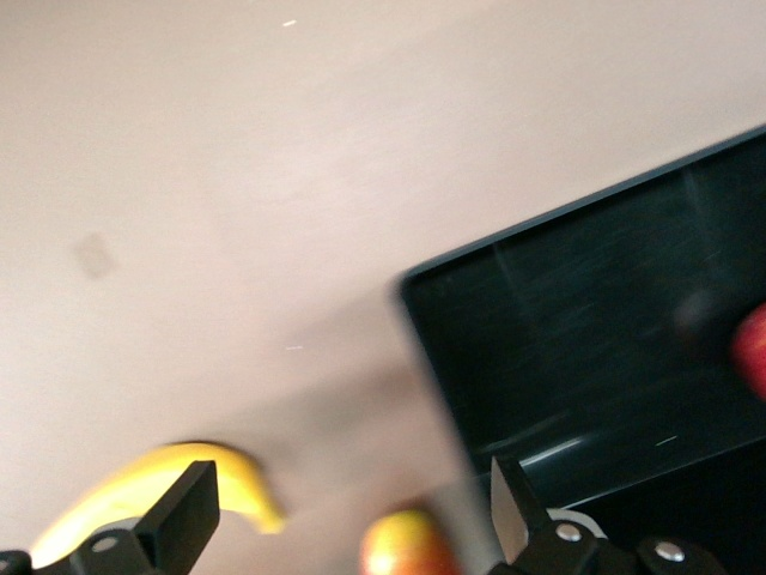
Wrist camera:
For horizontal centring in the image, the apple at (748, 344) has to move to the left.
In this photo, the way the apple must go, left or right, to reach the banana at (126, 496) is left.
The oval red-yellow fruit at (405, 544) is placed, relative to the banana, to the right in this shot.
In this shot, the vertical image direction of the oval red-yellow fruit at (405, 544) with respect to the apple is down.
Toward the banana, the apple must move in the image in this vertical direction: down.
